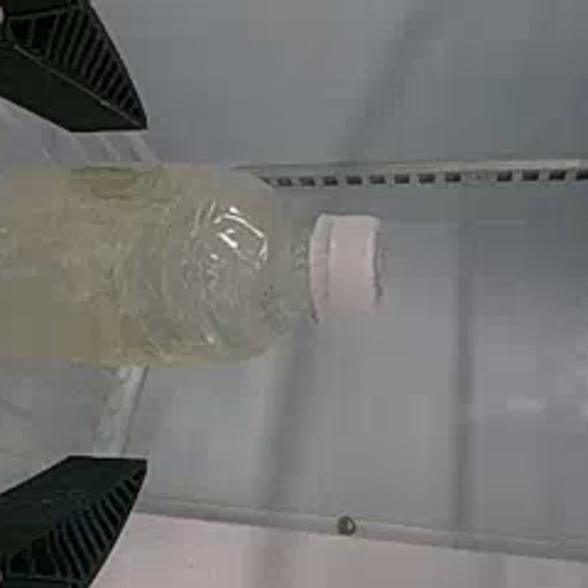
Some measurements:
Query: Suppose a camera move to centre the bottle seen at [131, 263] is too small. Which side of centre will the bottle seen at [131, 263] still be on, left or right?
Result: left
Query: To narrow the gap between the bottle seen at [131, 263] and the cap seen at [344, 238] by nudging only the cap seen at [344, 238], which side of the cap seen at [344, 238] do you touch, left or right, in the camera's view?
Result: right
